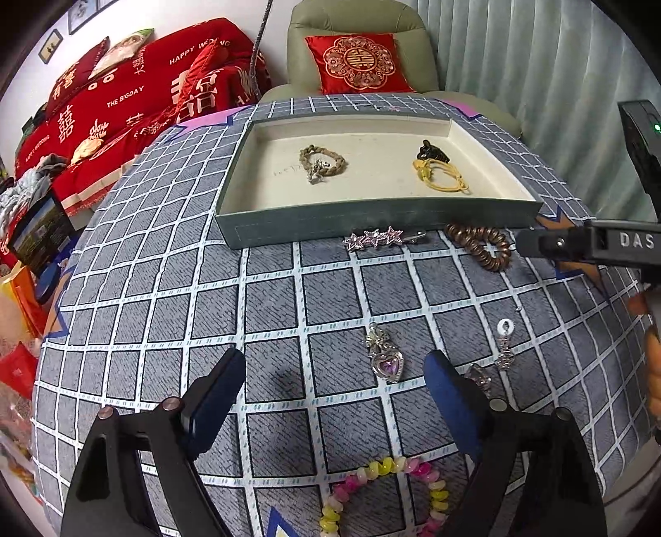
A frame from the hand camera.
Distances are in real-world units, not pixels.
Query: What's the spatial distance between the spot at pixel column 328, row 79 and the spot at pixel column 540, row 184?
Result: 95.4 cm
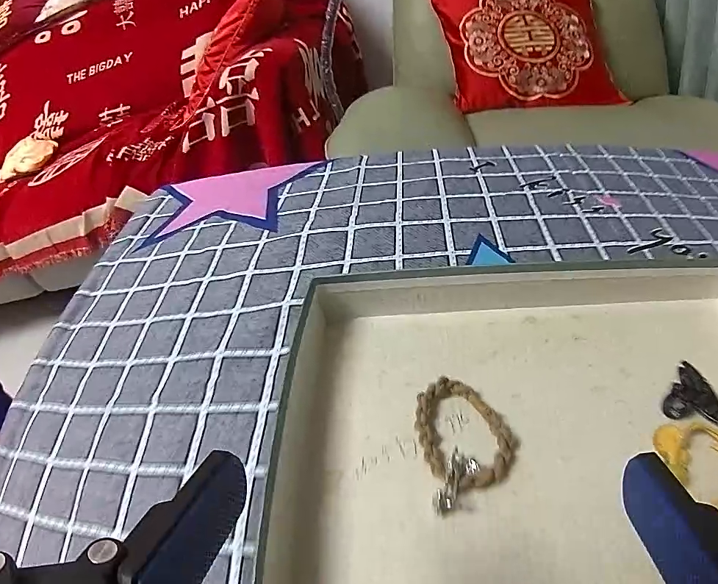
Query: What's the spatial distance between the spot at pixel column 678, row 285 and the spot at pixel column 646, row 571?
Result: 19.6 cm
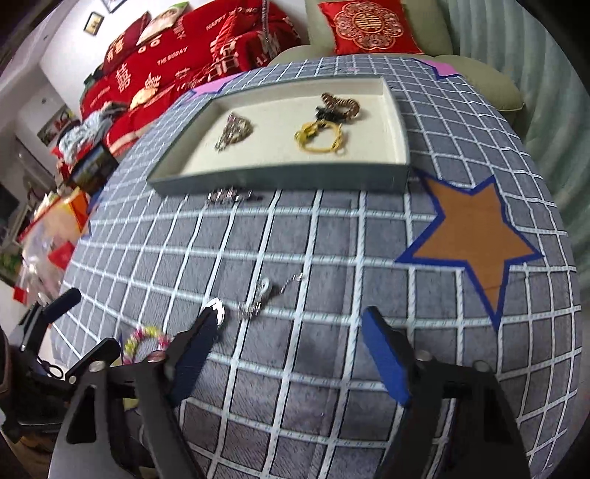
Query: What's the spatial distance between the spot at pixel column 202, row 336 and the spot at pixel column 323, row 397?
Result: 9.0 cm
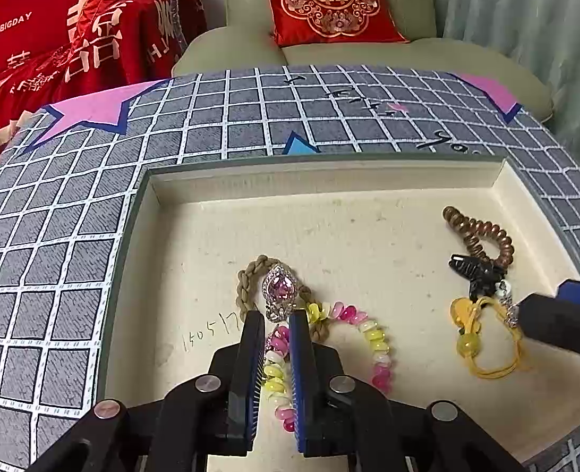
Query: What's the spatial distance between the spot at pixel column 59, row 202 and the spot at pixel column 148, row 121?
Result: 13.4 cm
